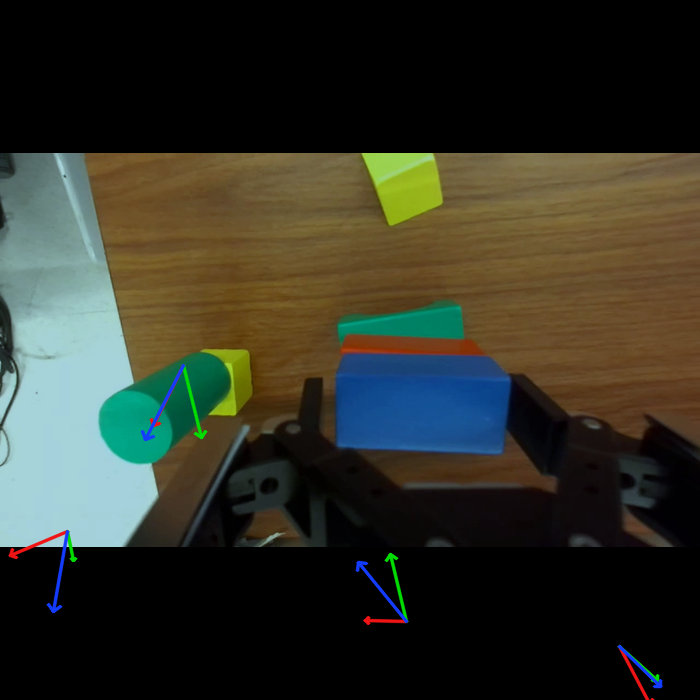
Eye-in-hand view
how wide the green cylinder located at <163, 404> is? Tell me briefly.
Close to 2.9 cm.

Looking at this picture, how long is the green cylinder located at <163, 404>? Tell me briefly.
6.5 cm.

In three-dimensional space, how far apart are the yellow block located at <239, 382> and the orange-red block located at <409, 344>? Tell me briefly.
Roughly 9.8 cm.

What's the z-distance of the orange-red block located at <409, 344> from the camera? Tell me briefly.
Somewhere near 17.6 cm.

